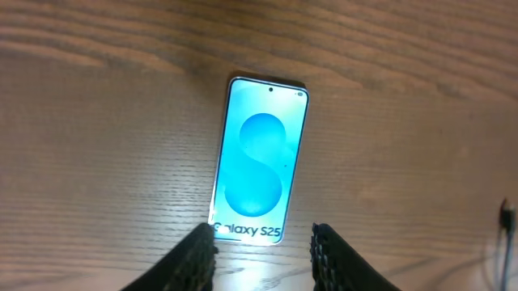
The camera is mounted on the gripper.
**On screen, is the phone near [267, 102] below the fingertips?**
no

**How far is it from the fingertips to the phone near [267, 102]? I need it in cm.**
14.4

